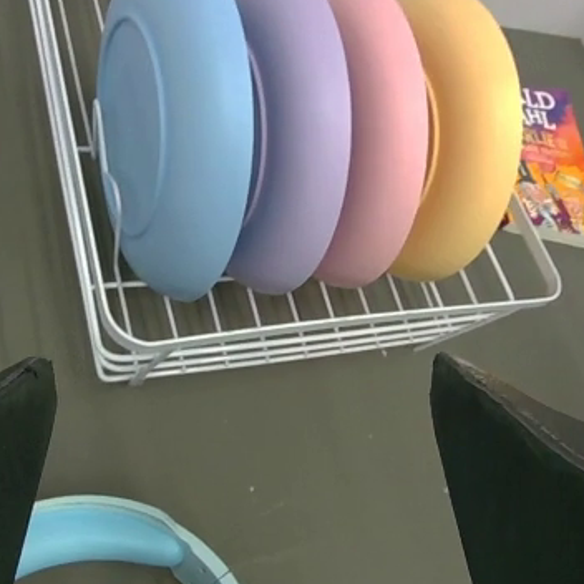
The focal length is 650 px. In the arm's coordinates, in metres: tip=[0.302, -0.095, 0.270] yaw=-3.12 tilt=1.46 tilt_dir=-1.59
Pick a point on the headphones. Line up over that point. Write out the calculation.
Headphones: pixel (78, 528)
Going straight down, the gripper lands at: (82, 559)
Error right in the image ≈ -0.006 m
Error up in the image ≈ 0.011 m
Image right, in the arm's axes = (cos(yaw), sin(yaw)) = (cos(-3.12), sin(-3.12)) = (-1.000, -0.022)
Image up, in the arm's axes = (-sin(yaw), cos(yaw)) = (0.022, -1.000)
Move = error right × image right + error up × image up = -0.006 × (-1.000, -0.022) + 0.011 × (0.022, -1.000) = (0.006, -0.011) m
Goal = tip + move = (0.302, -0.095) + (0.006, -0.011) = (0.308, -0.106) m
Distance to move = √(0.006² + (-0.011)²) = 0.013 m
Lined up already (within 0.02 m)? 0.013 < 0.02, so yes
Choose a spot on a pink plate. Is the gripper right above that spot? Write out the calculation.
Pink plate: pixel (387, 163)
Going straight down, the gripper lands at: (82, 559)
Error right in the image ≈ 0.111 m
Error up in the image ≈ 0.175 m
Image right, in the arm's axes = (cos(yaw), sin(yaw)) = (cos(-3.12), sin(-3.12)) = (-1.000, -0.022)
Image up, in the arm's axes = (-sin(yaw), cos(yaw)) = (0.022, -1.000)
Move = error right × image right + error up × image up = 0.111 × (-1.000, -0.022) + 0.175 × (0.022, -1.000) = (-0.107, -0.177) m
Goal = tip + move = (0.302, -0.095) + (-0.107, -0.177) = (0.195, -0.272) m
Distance to move = √((-0.107)² + (-0.177)²) = 0.207 m
Lined up (within 0.02 m)? 0.207 ≥ 0.02, so no
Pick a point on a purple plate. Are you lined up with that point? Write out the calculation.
Purple plate: pixel (302, 100)
Going straight down, the gripper lands at: (82, 559)
Error right in the image ≈ 0.055 m
Error up in the image ≈ 0.183 m
Image right, in the arm's axes = (cos(yaw), sin(yaw)) = (cos(-3.12), sin(-3.12)) = (-1.000, -0.022)
Image up, in the arm's axes = (-sin(yaw), cos(yaw)) = (0.022, -1.000)
Move = error right × image right + error up × image up = 0.055 × (-1.000, -0.022) + 0.183 × (0.022, -1.000) = (-0.051, -0.184) m
Goal = tip + move = (0.302, -0.095) + (-0.051, -0.184) = (0.251, -0.279) m
Distance to move = √((-0.051)² + (-0.184)²) = 0.191 m
Lined up (within 0.02 m)? 0.191 ≥ 0.02, so no
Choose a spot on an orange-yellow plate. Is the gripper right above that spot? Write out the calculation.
Orange-yellow plate: pixel (468, 63)
Going straight down, the gripper lands at: (82, 559)
Error right in the image ≈ 0.156 m
Error up in the image ≈ 0.244 m
Image right, in the arm's axes = (cos(yaw), sin(yaw)) = (cos(-3.12), sin(-3.12)) = (-1.000, -0.022)
Image up, in the arm's axes = (-sin(yaw), cos(yaw)) = (0.022, -1.000)
Move = error right × image right + error up × image up = 0.156 × (-1.000, -0.022) + 0.244 × (0.022, -1.000) = (-0.151, -0.247) m
Goal = tip + move = (0.302, -0.095) + (-0.151, -0.247) = (0.151, -0.342) m
Distance to move = √((-0.151)² + (-0.247)²) = 0.289 m
Lined up (within 0.02 m)? 0.289 ≥ 0.02, so no
